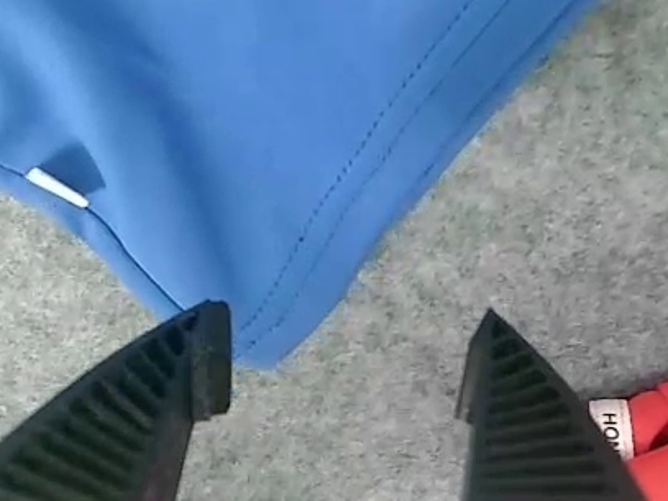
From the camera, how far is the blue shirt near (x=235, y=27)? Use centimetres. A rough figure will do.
17cm
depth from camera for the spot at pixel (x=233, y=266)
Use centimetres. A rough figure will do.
19cm
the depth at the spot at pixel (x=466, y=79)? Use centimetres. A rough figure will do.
17cm
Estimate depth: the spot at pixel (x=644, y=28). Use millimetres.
172mm
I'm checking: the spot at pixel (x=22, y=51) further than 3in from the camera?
yes
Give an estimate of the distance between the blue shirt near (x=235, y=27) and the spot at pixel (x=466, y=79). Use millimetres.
54mm
